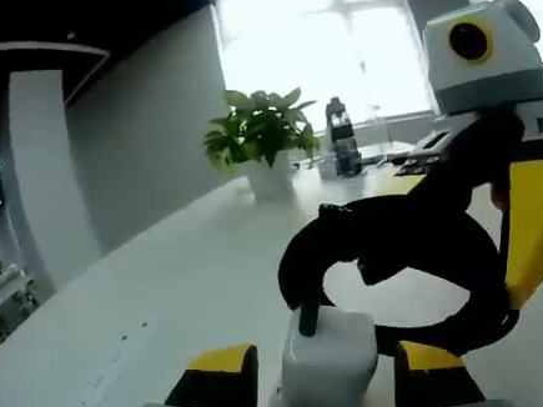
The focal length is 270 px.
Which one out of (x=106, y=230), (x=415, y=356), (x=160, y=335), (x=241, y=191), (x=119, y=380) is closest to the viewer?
(x=415, y=356)

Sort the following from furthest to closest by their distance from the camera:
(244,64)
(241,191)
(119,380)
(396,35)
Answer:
1. (244,64)
2. (396,35)
3. (241,191)
4. (119,380)

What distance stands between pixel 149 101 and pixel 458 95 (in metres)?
2.926

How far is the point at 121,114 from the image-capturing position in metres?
2.575

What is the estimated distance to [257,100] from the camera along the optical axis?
81.1 centimetres

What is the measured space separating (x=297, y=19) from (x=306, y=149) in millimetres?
1797

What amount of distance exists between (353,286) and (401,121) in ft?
7.103

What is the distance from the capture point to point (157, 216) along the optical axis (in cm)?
280.2

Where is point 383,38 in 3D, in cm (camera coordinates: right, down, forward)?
(88.2, -145.6, 180.2)

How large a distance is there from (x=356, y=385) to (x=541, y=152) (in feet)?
0.372

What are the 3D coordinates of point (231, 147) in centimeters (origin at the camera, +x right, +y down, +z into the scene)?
(-13.2, -17.9, 83.8)

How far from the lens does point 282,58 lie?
207.9cm

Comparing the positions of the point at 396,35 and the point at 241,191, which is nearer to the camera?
the point at 241,191

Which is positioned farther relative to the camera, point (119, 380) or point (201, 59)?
point (201, 59)

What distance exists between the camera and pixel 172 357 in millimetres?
216

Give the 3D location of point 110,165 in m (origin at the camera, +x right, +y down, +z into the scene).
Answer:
(-1.994, -0.490, 2.785)

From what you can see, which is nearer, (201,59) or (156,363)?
(156,363)

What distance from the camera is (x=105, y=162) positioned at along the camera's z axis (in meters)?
2.797

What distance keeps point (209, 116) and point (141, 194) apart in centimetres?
119.7

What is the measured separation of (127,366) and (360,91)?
2.293 meters

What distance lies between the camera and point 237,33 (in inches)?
82.60

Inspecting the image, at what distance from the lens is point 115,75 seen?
2475mm

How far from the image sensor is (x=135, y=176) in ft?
8.960
